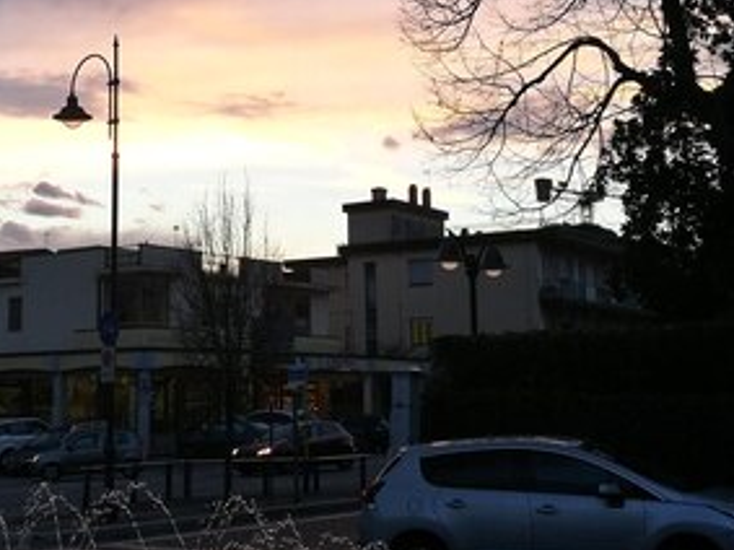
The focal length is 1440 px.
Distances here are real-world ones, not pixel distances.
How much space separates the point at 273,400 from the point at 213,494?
98.5 ft

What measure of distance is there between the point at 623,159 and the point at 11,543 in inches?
454

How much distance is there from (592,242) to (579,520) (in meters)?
54.7

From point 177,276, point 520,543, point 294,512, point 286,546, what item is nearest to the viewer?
point 520,543

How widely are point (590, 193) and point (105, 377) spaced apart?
12.9 meters

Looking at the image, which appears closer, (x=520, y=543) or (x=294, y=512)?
(x=520, y=543)

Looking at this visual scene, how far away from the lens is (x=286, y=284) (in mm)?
70360

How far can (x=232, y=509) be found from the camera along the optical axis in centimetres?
2827

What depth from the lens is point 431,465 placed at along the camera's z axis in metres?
15.9

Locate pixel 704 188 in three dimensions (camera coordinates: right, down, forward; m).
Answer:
(5.08, -1.32, 21.85)

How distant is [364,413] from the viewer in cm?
6972

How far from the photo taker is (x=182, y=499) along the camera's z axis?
104 ft

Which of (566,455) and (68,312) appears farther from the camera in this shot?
(68,312)

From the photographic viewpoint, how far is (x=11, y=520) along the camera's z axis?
28141mm

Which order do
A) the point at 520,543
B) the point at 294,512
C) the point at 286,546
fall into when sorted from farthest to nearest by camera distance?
the point at 294,512 > the point at 286,546 > the point at 520,543

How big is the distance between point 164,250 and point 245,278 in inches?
329

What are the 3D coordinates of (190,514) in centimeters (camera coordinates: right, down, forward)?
(-339, 460, 2766)

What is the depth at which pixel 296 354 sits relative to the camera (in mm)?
62511

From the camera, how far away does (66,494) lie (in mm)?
33442

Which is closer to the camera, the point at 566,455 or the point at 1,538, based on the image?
the point at 566,455

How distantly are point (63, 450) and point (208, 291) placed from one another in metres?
12.3

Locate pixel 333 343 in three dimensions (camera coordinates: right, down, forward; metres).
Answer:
(-1.75, 3.52, 73.90)

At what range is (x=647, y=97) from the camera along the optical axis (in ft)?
61.6
